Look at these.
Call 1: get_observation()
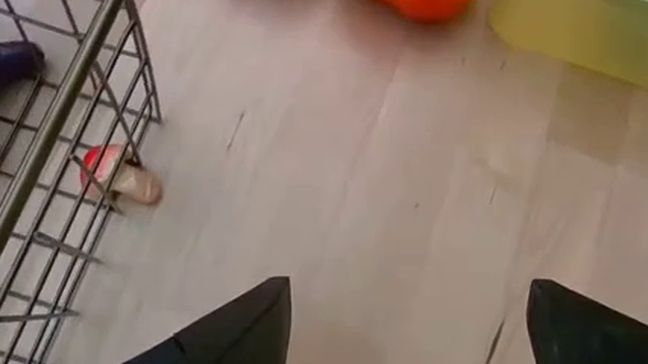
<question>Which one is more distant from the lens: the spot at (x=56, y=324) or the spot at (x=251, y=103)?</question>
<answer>spot at (x=251, y=103)</answer>
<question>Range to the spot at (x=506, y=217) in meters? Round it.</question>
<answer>0.26</answer>
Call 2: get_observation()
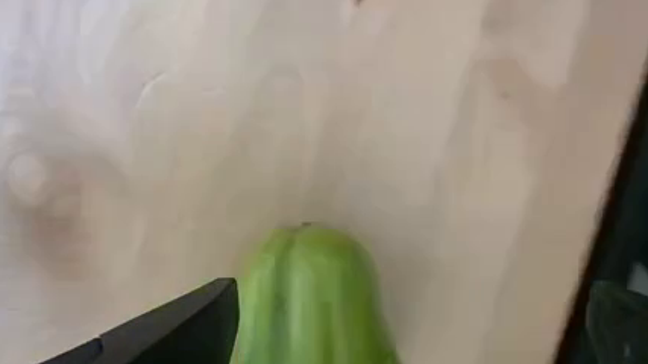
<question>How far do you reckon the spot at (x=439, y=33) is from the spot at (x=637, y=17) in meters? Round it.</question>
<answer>0.10</answer>
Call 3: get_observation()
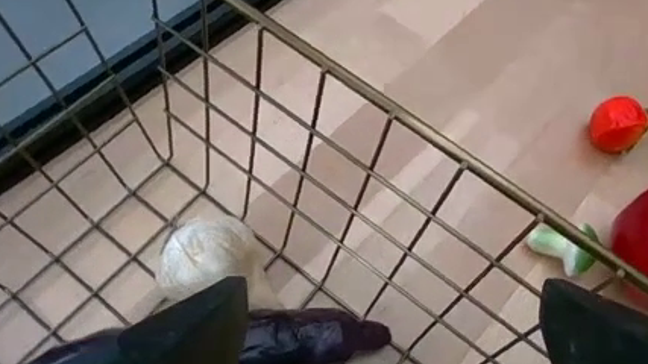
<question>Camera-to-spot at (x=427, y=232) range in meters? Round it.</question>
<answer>0.28</answer>
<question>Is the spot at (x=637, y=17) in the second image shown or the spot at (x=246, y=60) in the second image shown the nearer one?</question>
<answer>spot at (x=246, y=60) in the second image shown</answer>
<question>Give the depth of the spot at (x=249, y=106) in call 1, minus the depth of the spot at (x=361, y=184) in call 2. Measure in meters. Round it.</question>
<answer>0.09</answer>
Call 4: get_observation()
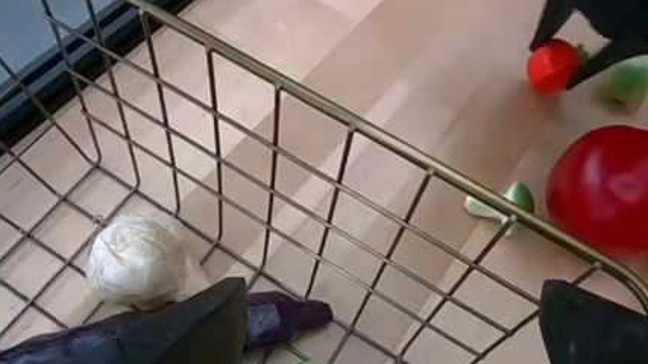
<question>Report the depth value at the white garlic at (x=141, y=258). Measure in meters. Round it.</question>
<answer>0.22</answer>
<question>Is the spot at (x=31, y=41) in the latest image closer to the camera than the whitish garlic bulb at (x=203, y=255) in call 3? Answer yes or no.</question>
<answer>No</answer>
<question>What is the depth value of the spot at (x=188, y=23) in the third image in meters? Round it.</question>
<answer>0.32</answer>
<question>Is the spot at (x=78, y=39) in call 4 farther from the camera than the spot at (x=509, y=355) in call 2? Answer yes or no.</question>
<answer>Yes</answer>
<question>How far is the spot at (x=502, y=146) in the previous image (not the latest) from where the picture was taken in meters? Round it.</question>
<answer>0.31</answer>
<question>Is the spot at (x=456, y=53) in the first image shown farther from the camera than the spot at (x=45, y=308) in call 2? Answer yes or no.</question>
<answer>Yes</answer>
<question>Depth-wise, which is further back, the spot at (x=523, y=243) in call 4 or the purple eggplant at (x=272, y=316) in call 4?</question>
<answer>spot at (x=523, y=243) in call 4</answer>
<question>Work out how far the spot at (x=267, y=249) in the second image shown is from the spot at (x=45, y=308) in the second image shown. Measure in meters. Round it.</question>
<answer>0.07</answer>
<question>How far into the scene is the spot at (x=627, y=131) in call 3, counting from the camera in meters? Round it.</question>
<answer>0.29</answer>
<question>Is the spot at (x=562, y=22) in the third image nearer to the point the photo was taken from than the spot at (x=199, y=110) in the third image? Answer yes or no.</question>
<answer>No</answer>
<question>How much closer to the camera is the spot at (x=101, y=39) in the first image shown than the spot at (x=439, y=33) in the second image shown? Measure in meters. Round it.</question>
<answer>0.05</answer>
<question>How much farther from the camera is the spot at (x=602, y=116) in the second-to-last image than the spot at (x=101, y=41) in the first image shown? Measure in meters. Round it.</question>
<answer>0.17</answer>
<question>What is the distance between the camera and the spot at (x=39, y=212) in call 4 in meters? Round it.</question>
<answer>0.28</answer>
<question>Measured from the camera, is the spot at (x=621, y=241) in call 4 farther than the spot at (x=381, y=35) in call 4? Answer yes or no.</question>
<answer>No</answer>
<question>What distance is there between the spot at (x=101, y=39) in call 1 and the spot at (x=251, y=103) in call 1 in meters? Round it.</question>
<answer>0.14</answer>
